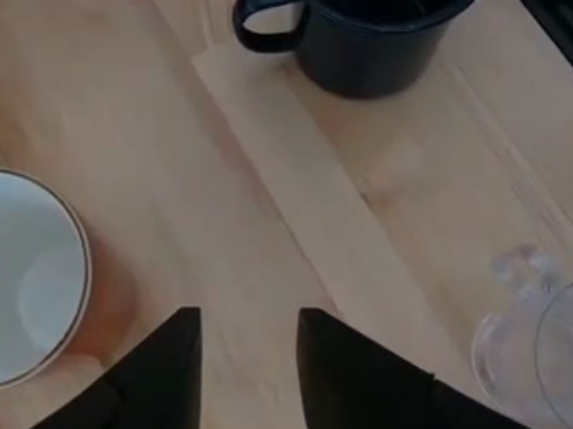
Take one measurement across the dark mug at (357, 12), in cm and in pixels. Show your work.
Real size ≈ 11.3 cm
Edges: (234, 12), (459, 12)
Apparent size = 459 - 234 = 225 px
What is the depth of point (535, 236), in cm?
31.8
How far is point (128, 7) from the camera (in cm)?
37.9
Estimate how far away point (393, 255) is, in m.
0.33
